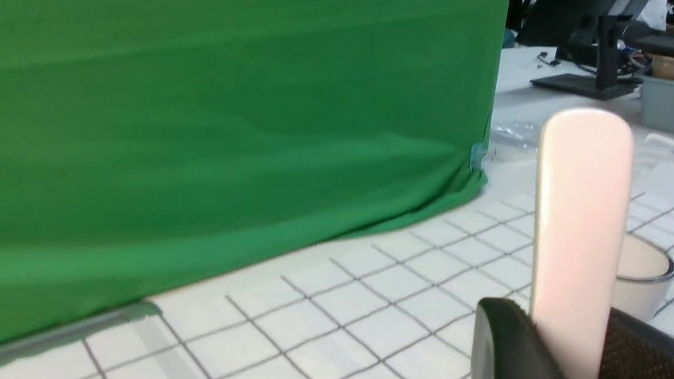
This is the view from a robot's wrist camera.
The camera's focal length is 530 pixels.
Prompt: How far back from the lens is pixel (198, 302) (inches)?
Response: about 14.5 inches

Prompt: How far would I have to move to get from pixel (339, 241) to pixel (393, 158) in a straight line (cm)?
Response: about 9.8 centimetres

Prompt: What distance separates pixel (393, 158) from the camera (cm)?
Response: about 50.1 centimetres

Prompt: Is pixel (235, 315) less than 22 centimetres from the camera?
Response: no

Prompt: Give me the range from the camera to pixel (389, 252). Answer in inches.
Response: about 18.0 inches

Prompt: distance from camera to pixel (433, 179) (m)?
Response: about 0.546 metres

